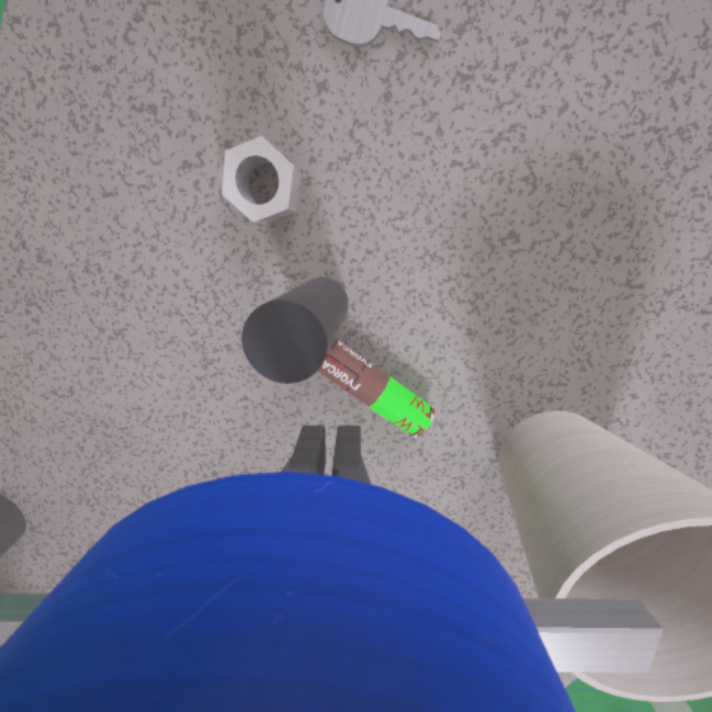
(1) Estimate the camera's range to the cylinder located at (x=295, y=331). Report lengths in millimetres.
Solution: around 114 mm
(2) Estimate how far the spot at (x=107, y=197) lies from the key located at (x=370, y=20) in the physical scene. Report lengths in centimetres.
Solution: around 15.6 cm
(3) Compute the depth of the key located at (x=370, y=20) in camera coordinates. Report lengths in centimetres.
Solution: around 15.0 cm
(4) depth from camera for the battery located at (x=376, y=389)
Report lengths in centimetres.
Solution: around 18.5 cm
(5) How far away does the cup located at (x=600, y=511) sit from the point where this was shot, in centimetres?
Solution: around 12.4 cm
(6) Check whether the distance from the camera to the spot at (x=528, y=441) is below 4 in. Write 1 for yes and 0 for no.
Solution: 0
